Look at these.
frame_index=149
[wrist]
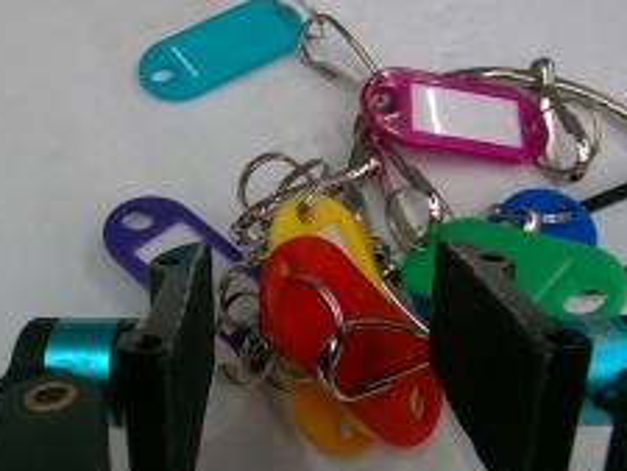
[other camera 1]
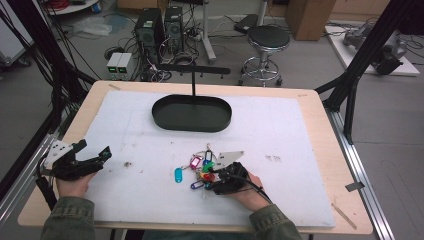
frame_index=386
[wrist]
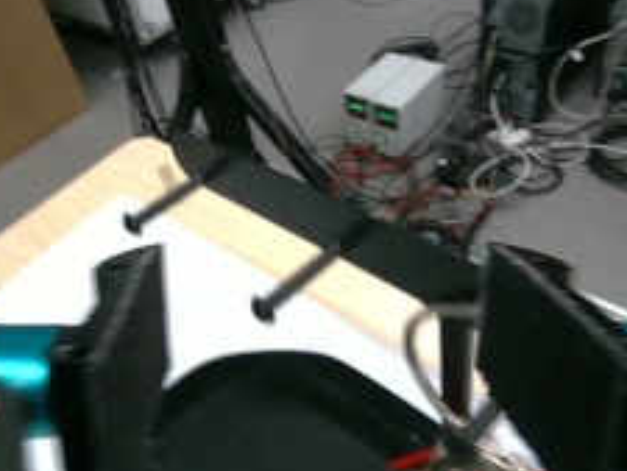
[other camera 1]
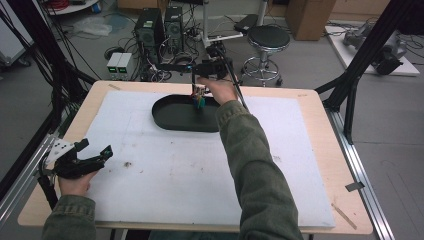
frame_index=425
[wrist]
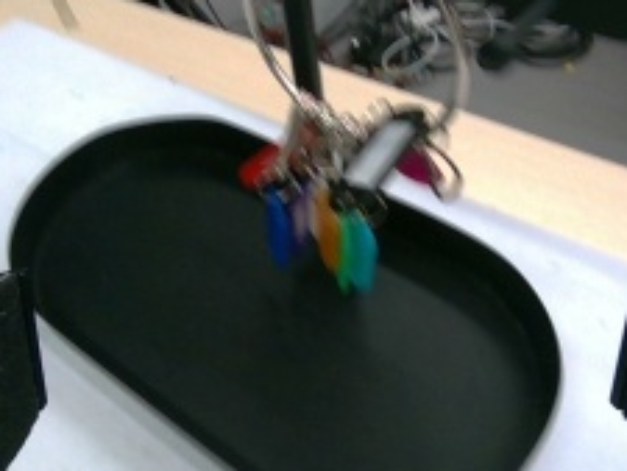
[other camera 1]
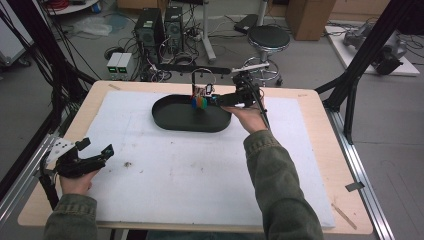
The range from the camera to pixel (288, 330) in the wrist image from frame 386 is thirty-nine centimetres.
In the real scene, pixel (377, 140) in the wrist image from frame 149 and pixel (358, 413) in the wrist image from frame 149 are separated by seven centimetres, point to point.
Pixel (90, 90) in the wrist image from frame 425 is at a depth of forty-four centimetres.
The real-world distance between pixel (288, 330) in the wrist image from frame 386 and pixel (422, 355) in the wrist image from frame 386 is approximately nine centimetres.
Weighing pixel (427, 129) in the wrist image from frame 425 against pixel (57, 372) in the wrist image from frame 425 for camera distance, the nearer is pixel (427, 129) in the wrist image from frame 425.
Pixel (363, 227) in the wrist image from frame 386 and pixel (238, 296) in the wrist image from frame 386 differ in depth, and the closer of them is pixel (363, 227) in the wrist image from frame 386.
